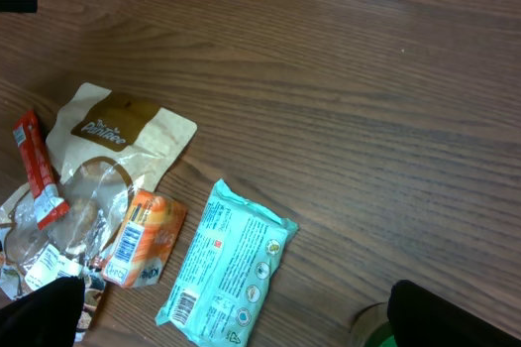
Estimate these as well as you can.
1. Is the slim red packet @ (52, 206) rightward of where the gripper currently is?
Nope
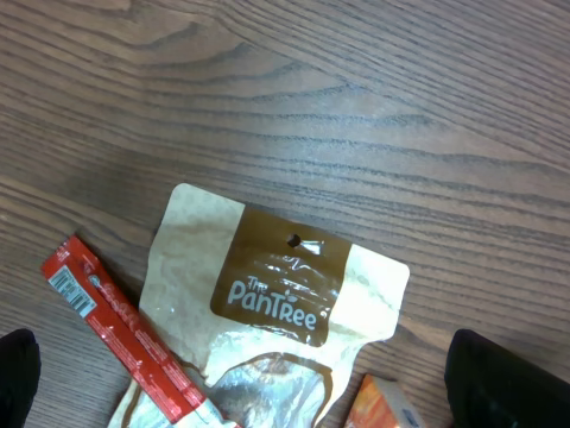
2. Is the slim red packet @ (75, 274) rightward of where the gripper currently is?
Nope
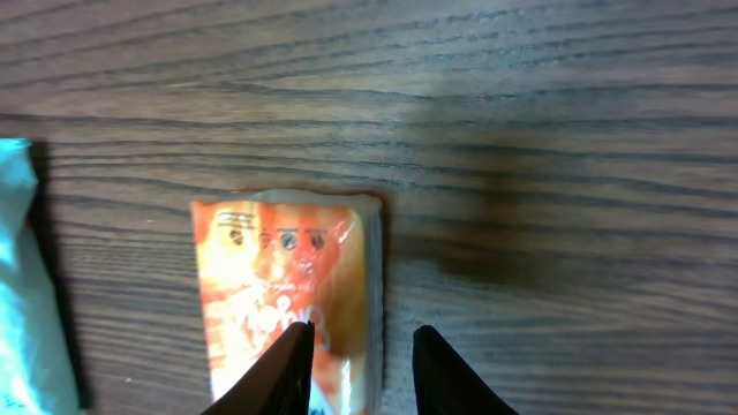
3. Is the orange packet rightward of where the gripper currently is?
Nope
